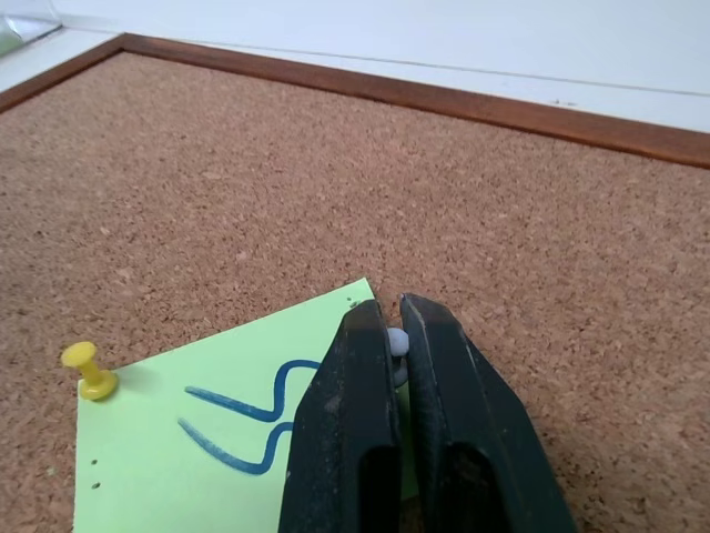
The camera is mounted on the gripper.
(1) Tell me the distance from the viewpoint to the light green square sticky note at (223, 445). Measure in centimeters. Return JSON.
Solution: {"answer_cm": 9.3}
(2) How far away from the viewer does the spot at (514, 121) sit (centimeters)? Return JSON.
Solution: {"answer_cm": 16.3}
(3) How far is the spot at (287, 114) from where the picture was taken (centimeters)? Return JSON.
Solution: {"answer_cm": 18.5}
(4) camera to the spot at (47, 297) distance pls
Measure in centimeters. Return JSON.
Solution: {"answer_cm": 12.8}
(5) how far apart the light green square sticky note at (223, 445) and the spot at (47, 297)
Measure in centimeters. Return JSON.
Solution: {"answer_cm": 7.7}
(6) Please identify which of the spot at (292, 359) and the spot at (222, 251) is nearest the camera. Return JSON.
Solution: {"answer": "spot at (292, 359)"}
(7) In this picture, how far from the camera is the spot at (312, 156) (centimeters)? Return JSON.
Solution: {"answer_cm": 16.3}
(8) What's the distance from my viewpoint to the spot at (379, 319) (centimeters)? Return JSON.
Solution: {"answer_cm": 8.9}
